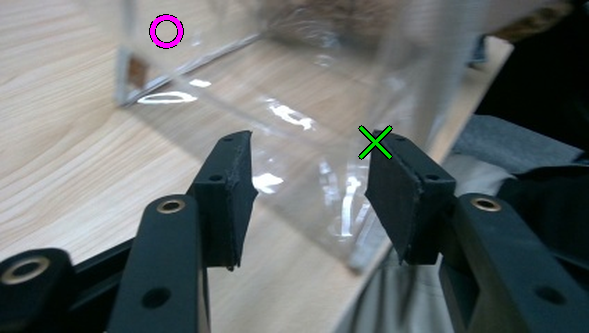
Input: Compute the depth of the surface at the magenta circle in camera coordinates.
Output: The camera sees the surface at the magenta circle at a depth of 0.371m.
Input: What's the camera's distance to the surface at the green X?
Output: The camera is separated from the surface at the green X by 0.113m.
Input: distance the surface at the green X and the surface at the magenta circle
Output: Straight-line distance, the surface at the green X to the surface at the magenta circle: 0.357m.
